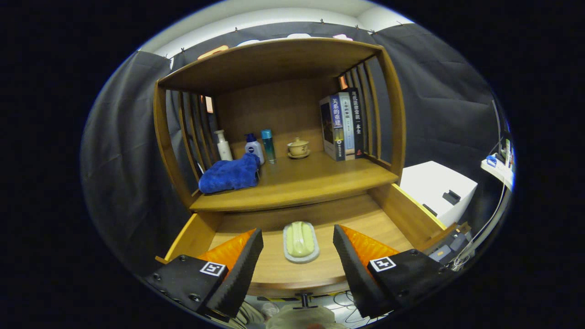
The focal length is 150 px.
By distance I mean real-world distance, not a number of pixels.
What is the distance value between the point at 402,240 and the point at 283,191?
316mm

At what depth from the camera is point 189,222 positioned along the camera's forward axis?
263 millimetres

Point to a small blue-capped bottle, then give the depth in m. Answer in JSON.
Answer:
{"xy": [253, 147], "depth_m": 0.524}

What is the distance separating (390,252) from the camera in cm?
7.6

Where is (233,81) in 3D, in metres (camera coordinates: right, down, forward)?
(-0.216, -0.349, 0.385)

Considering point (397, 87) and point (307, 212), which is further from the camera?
point (307, 212)

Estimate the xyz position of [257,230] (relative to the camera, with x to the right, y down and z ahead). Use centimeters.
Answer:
(-4.1, 7.0, 13.7)

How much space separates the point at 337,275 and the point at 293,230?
15.4 cm

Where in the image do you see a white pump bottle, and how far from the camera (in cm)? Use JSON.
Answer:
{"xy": [223, 145], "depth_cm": 49.8}

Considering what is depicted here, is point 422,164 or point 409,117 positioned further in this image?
point 409,117

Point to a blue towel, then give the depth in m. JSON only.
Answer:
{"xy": [230, 176], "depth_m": 0.348}

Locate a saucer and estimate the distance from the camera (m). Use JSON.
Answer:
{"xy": [299, 156], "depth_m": 0.554}

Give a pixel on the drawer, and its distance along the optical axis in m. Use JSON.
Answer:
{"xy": [271, 252], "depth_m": 0.294}

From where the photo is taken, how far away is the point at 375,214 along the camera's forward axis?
0.352m

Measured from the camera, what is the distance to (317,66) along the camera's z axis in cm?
36.4

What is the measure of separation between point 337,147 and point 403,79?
1.053 metres

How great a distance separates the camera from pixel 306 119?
0.580 metres

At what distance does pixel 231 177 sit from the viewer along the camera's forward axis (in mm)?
346

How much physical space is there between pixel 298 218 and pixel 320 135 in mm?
401

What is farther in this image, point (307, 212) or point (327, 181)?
point (307, 212)

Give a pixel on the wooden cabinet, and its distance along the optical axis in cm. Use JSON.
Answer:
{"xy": [274, 64], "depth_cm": 31.6}

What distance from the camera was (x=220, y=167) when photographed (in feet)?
1.337

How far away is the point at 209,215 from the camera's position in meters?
0.351
